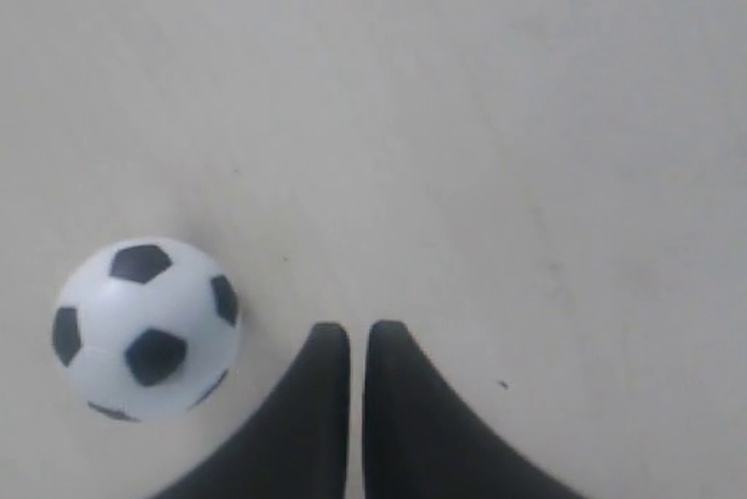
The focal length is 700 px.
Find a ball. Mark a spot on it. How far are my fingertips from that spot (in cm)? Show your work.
Where the fingertips would meet: at (369, 408), depth ≈ 12.0 cm
Ball: at (148, 330), depth ≈ 12.0 cm
Forward = object depth - fingertip depth = 12.0 - 12.0 = 0.0 cm
Right of the fingertips ≈ -3.7 cm
Down from the fingertips ≈ -1.3 cm
Distance = √(forward² + right² + down²) = √(0.0² + (-3.7)² + (-1.3)²) = 3.9 cm
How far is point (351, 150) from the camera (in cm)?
13.6
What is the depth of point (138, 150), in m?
0.15
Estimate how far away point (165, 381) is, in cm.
12.2
